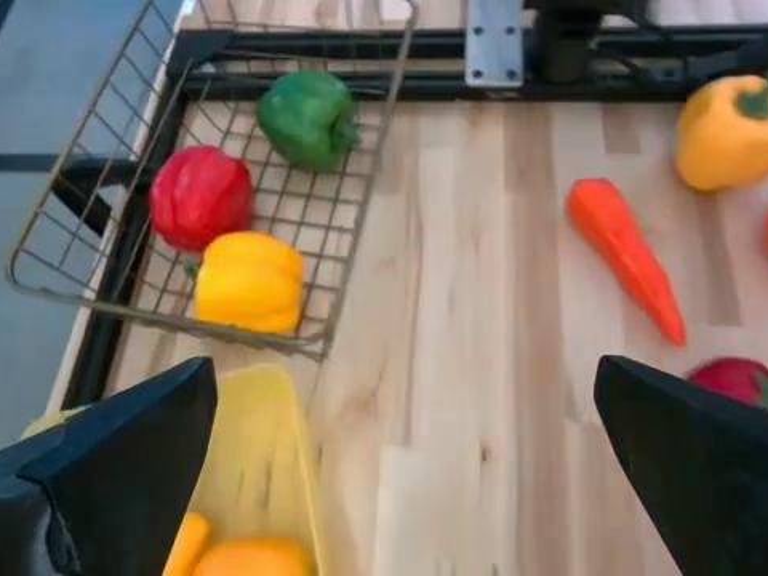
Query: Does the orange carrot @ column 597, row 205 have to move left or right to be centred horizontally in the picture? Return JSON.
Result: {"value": "left"}
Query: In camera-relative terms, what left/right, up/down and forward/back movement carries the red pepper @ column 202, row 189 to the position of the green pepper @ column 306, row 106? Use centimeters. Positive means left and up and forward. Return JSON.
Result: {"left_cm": -7.8, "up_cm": 7.2, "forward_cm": 2.1}
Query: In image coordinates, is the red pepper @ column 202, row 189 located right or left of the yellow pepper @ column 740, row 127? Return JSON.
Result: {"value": "left"}
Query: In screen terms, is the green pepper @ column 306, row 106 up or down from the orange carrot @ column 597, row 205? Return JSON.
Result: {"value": "up"}
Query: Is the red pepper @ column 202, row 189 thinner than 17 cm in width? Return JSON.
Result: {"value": true}
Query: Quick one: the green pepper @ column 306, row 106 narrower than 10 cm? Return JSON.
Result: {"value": true}
